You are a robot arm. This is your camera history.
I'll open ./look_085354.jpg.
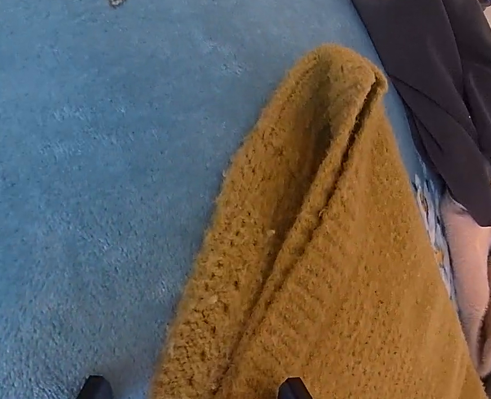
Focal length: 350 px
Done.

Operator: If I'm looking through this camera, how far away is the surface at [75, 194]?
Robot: Around 10.1 cm
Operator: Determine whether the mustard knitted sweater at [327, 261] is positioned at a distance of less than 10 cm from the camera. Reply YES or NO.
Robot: NO
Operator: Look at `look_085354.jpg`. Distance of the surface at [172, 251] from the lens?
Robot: Around 12.1 cm
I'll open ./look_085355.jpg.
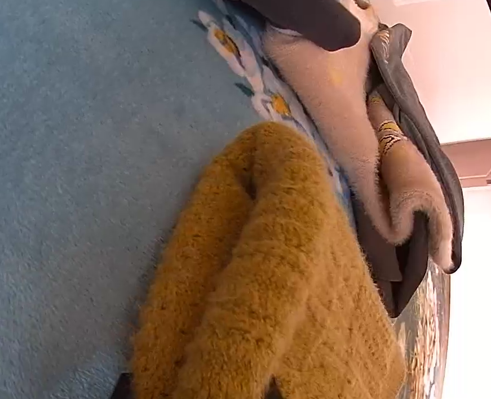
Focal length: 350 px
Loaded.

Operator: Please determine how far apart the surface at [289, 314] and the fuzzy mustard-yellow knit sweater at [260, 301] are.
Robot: Around 1.1 cm
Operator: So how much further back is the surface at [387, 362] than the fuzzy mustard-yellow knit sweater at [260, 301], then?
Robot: Around 11.2 cm
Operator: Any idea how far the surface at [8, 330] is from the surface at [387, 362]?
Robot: Around 23.1 cm
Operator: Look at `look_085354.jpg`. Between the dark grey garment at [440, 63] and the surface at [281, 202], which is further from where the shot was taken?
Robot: The dark grey garment at [440, 63]
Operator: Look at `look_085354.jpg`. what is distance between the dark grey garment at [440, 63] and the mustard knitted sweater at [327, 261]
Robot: Around 25.6 cm
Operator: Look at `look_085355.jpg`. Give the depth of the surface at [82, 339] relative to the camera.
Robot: Around 9.9 cm
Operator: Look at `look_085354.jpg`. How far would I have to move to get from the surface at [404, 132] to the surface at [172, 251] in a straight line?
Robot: Around 27.4 cm
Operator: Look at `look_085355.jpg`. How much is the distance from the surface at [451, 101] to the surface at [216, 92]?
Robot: Around 180.2 cm
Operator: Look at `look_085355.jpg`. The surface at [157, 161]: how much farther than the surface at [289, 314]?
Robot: Around 4.4 cm
